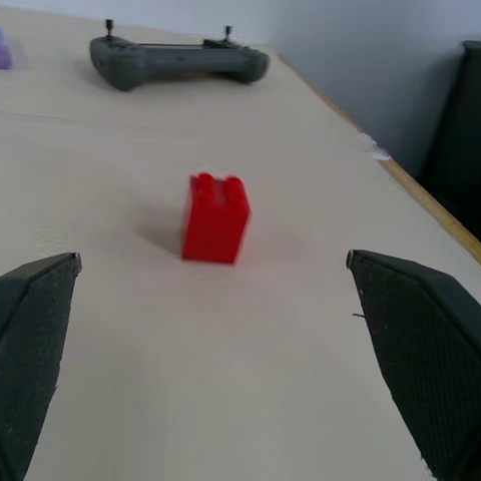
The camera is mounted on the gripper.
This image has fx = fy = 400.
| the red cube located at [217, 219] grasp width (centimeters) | 3.3 |
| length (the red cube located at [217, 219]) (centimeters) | 5.0 |
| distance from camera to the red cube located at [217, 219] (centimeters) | 21.5 |
